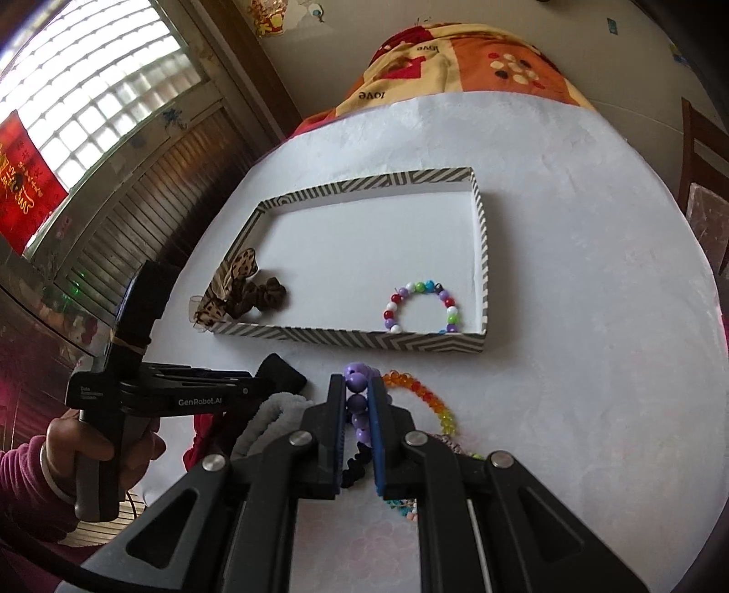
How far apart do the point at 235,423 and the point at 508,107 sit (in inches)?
22.36

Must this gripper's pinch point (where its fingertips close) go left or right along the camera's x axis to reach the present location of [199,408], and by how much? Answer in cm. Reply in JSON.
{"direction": "left", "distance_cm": 9.8}

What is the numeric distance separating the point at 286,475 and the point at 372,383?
0.196 ft

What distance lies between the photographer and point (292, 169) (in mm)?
487

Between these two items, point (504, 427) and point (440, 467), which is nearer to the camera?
point (440, 467)

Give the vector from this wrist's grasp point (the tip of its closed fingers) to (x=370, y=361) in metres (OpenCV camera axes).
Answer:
(0.015, 0.006, 0.112)

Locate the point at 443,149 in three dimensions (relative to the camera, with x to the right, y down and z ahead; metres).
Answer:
(0.138, -0.244, 0.354)

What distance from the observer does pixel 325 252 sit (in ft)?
1.099

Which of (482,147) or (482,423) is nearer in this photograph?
(482,423)

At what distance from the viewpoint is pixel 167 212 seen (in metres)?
0.511

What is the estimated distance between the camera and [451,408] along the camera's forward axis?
19.5cm

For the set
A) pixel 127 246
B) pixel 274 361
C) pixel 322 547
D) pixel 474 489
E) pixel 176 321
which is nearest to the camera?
pixel 474 489

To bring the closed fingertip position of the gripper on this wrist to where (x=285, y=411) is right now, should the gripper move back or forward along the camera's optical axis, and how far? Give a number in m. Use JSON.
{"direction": "forward", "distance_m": 0.065}

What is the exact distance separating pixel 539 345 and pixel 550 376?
28mm

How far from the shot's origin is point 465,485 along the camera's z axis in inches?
2.49

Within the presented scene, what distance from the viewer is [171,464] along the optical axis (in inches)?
10.00

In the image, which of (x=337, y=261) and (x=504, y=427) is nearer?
(x=504, y=427)

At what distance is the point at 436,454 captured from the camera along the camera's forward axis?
0.231ft

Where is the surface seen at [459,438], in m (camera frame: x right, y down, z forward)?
(0.079, 0.094, 0.181)

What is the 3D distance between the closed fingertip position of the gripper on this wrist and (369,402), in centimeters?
2.3

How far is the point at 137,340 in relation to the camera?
136 mm

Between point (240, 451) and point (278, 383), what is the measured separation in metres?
0.071

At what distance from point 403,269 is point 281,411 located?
17.8 cm

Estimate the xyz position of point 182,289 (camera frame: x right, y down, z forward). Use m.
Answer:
(-0.304, -0.039, 0.435)

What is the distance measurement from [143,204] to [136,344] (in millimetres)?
514

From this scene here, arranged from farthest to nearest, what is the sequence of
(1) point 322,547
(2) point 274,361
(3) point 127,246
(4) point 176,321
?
(3) point 127,246 → (4) point 176,321 → (2) point 274,361 → (1) point 322,547

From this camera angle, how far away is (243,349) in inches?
11.93
